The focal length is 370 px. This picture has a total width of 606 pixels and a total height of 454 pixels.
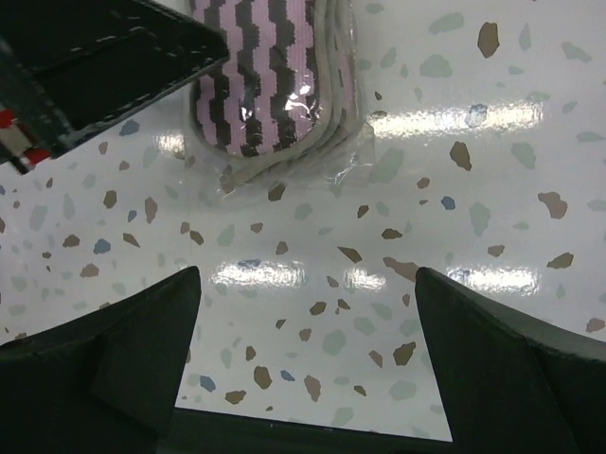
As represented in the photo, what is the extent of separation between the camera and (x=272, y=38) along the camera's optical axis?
0.653 feet

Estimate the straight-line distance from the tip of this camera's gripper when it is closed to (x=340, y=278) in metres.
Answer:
0.12

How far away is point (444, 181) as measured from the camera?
241 mm

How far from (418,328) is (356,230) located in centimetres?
8.0

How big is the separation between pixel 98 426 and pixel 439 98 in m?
0.24

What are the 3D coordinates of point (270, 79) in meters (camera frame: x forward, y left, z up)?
(0.202, 0.022, 0.083)

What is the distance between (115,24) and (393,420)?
28.3cm

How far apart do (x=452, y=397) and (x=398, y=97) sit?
0.19 meters

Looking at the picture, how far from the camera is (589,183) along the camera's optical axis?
0.725 ft

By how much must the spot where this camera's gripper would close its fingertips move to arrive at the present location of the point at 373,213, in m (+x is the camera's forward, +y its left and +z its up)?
(0.105, -0.044, 0.031)

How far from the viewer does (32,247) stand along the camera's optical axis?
1.090ft

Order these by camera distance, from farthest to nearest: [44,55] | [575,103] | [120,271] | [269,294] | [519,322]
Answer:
[120,271] → [269,294] → [575,103] → [44,55] → [519,322]

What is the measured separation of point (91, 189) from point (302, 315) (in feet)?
0.67

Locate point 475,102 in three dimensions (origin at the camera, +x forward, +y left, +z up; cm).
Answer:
(23.1, -10.3, 8.1)

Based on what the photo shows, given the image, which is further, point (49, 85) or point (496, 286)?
point (496, 286)

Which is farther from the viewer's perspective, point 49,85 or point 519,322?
point 49,85

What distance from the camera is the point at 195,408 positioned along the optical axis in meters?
0.31

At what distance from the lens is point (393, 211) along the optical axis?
0.824ft

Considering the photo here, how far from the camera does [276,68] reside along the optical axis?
200mm

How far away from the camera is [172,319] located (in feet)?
0.40

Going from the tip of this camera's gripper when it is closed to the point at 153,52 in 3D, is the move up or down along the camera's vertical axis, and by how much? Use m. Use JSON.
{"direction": "up", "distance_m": 0.087}

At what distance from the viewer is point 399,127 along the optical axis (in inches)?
9.61

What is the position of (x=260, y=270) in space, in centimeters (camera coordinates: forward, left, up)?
(28.0, 3.7, -2.8)

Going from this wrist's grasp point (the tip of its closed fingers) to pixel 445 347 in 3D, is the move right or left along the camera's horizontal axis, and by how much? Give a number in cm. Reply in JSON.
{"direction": "right", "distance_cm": 4.4}

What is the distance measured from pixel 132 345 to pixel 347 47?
0.709 feet

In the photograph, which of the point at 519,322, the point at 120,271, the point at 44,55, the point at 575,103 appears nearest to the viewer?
the point at 519,322
